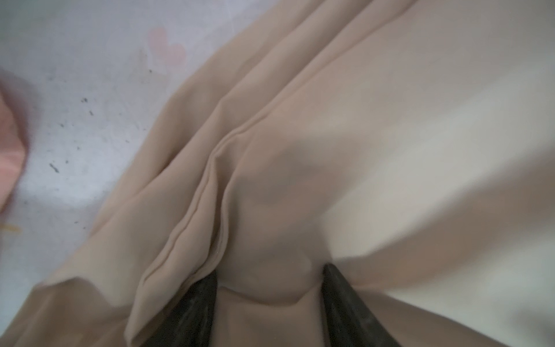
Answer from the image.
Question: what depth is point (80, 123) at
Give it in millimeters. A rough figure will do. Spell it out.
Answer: Eighty-five millimetres.

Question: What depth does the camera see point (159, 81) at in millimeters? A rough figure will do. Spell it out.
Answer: Eighty-two millimetres.

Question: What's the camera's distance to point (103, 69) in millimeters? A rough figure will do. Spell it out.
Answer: Eighty-one millimetres.

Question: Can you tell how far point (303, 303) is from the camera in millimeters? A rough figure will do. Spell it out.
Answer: Eighty-nine millimetres.

